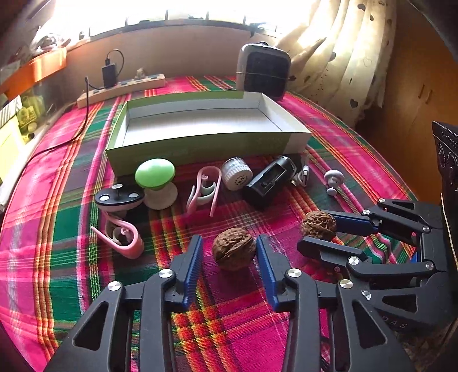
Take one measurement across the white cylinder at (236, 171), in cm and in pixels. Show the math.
True span ~ 2.7 cm
Edges: (224, 183), (246, 163)
Span in pixels = sqrt((246 - 224)**2 + (183 - 163)**2) = 30 px
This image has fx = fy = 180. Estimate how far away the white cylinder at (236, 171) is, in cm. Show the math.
Distance from the camera = focal length * true span / span in pixels = 180 * 2.7 / 30 = 16.2 cm
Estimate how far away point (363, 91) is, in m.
0.583
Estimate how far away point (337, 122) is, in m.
0.370
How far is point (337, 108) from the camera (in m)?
0.720
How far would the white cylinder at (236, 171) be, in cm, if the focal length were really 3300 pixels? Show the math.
Distance from the camera = focal length * true span / span in pixels = 3300 * 2.7 / 30 = 297.0 cm
